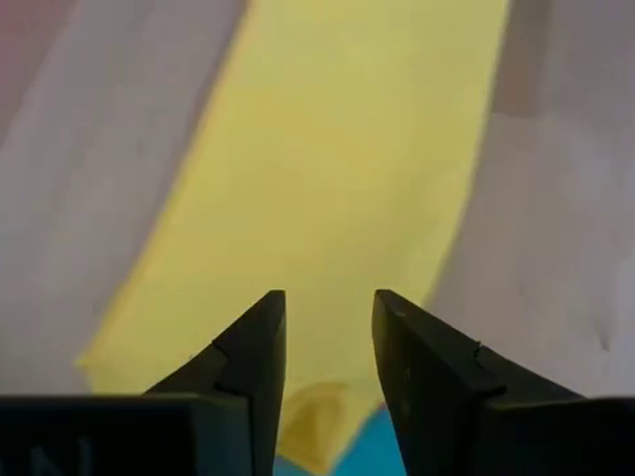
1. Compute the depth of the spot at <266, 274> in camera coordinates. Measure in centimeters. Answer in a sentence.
Relative to the camera, the spot at <266, 274> sits at a depth of 21 centimeters.
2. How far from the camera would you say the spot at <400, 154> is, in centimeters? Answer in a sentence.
In this image, the depth of the spot at <400, 154> is roughly 24 centimeters.
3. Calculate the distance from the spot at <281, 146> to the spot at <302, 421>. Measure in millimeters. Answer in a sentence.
Measured point to point, the spot at <281, 146> and the spot at <302, 421> are 141 millimeters apart.
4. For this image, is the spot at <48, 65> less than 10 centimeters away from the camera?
No
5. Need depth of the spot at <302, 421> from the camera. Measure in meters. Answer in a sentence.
The spot at <302, 421> sits 0.19 meters from the camera.
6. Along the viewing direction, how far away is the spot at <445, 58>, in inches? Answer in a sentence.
From the lens, the spot at <445, 58> is about 10 inches away.
